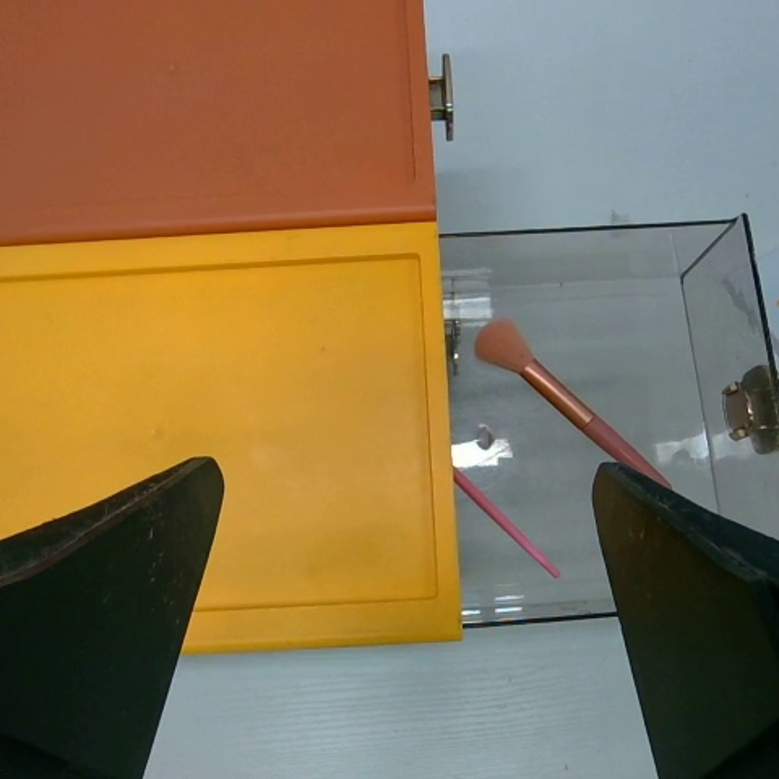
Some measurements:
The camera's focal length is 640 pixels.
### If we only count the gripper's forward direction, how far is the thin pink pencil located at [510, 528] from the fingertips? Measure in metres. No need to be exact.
approximately 0.14 metres

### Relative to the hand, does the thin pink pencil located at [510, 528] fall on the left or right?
right

